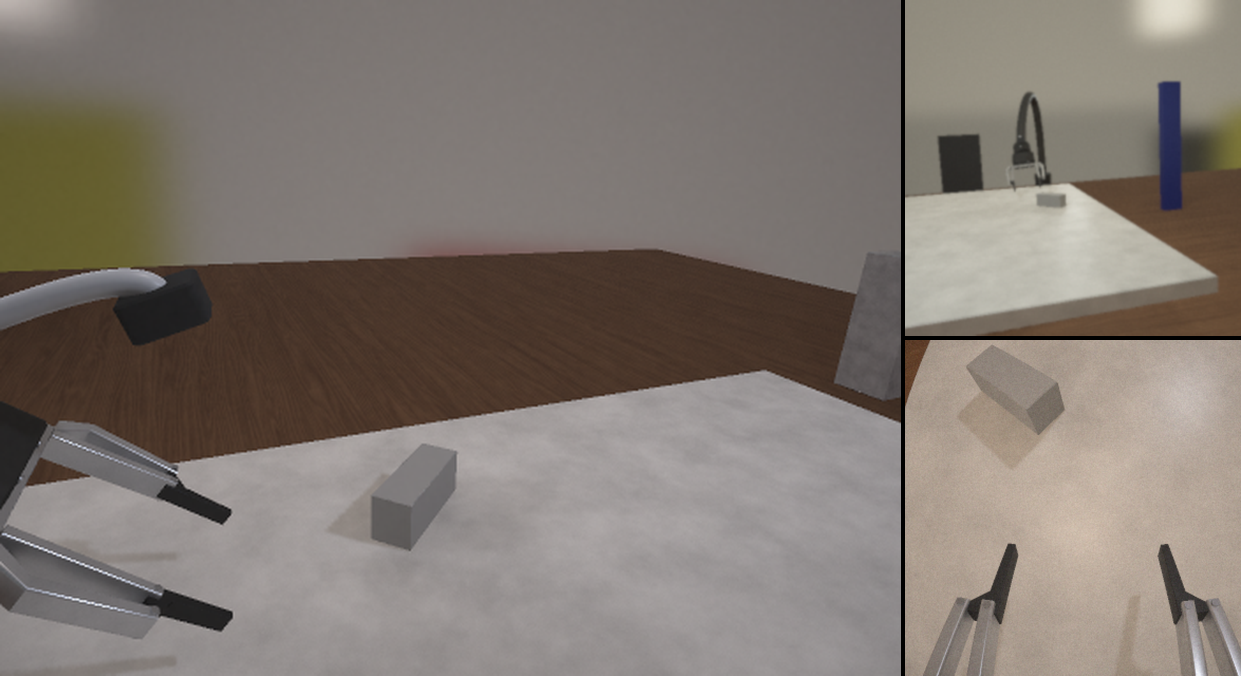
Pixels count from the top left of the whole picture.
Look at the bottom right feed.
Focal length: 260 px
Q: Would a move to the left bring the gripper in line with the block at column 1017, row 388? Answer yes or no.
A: Yes
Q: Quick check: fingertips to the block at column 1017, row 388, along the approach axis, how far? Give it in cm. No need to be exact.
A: ~10 cm
